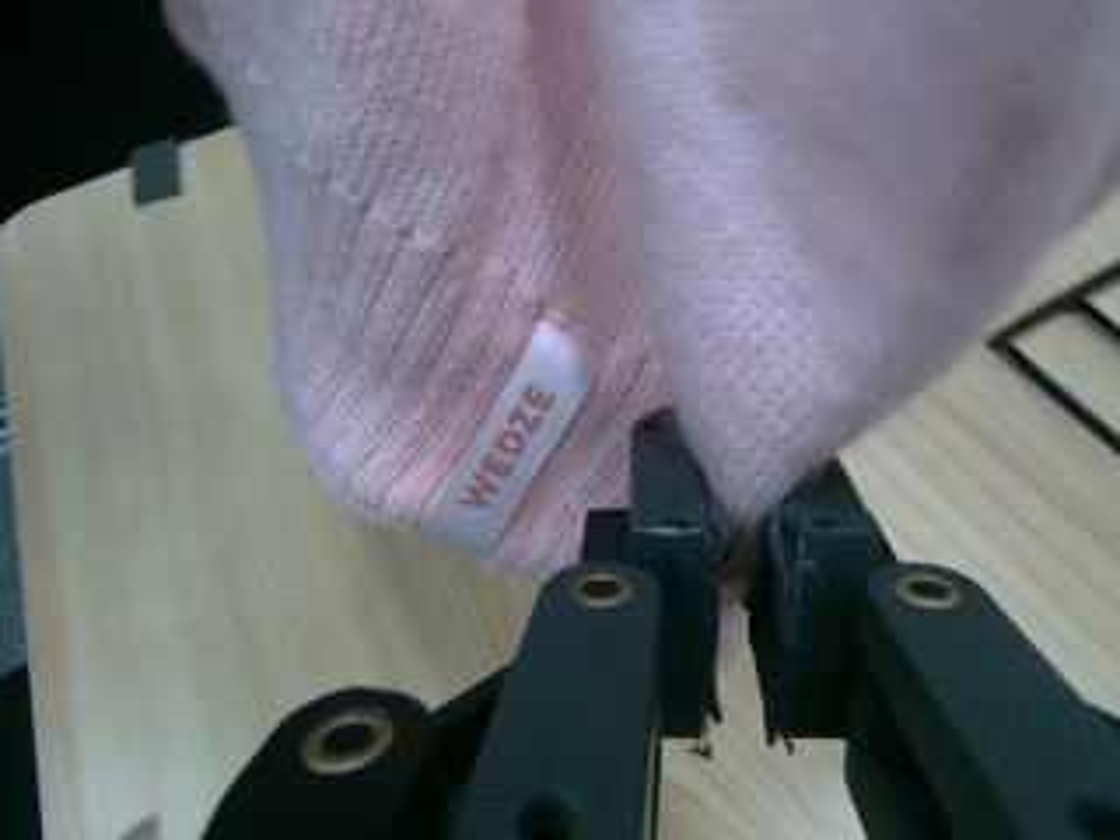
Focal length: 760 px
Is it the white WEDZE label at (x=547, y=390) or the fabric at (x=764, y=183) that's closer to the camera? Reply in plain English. The closer one is the fabric.
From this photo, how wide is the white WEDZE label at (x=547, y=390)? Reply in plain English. I'd put it at 0.011 meters.
